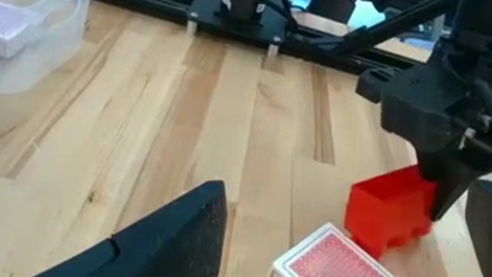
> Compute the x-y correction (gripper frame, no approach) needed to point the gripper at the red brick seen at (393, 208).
Shift 4.9 cm right and 11.9 cm down.
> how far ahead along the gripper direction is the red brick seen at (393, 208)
19.9 cm in the pointing direction.
